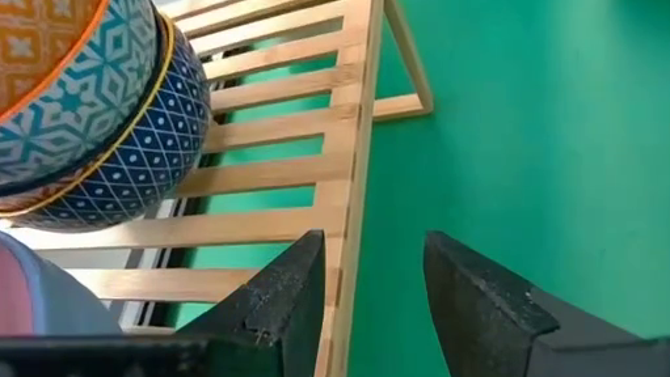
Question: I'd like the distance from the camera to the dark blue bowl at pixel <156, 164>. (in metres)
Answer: ~0.181 metres

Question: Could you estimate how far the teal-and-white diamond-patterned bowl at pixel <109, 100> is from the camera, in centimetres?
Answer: ~15.0 centimetres

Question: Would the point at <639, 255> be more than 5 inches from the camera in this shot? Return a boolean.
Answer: true

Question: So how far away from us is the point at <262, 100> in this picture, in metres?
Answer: ~0.235 metres

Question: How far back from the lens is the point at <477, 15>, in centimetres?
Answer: ~42.2 centimetres

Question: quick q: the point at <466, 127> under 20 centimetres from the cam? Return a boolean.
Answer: false

